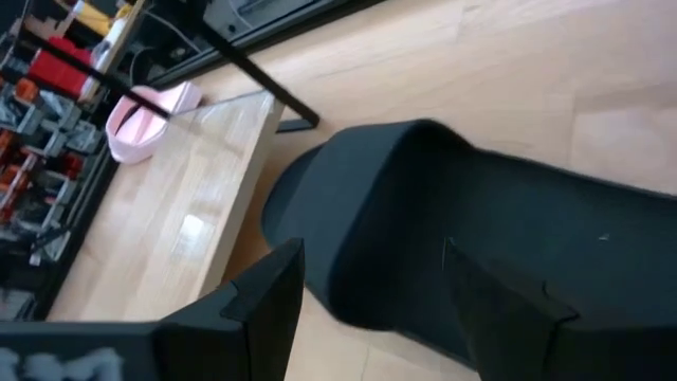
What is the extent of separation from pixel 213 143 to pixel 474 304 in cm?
25.1

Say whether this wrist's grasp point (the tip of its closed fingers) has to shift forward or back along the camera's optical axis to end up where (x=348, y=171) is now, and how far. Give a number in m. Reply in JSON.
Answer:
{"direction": "forward", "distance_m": 0.046}

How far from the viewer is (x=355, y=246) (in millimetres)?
140

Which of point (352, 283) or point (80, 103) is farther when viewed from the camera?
point (80, 103)

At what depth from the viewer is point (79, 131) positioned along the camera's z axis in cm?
184.0

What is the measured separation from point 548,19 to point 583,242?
0.400 feet

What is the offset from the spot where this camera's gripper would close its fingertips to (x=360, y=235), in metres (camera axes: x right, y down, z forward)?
(-0.002, -0.001, 0.031)

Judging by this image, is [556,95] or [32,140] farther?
[32,140]

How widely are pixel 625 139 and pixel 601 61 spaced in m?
0.042

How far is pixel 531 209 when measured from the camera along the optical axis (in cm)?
14.7

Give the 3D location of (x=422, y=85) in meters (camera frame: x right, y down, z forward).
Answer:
(0.053, -0.069, 0.220)

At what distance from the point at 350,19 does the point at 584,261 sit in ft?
0.859

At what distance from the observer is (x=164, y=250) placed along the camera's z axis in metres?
0.267

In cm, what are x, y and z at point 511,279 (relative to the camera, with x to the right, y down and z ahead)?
(3.7, 1.9, 7.4)

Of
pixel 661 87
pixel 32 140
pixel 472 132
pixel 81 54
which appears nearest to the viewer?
pixel 661 87

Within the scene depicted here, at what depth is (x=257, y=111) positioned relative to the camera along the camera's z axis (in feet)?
0.829

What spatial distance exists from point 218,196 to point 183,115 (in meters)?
0.158

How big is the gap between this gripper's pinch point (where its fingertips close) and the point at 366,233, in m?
0.033

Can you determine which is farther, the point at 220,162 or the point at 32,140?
the point at 32,140

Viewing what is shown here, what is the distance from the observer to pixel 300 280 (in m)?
0.095

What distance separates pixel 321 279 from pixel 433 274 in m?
0.055

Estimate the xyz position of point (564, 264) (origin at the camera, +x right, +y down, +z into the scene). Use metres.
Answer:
(0.087, 0.028, 0.132)

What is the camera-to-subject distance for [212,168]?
10.51 inches

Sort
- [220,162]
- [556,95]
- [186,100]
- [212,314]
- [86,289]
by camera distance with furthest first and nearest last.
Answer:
[86,289], [186,100], [220,162], [556,95], [212,314]

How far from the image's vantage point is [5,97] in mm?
1641

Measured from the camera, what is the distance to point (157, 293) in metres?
0.249

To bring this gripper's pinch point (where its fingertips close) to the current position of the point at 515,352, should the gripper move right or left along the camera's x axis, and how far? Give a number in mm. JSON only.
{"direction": "right", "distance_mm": 25}
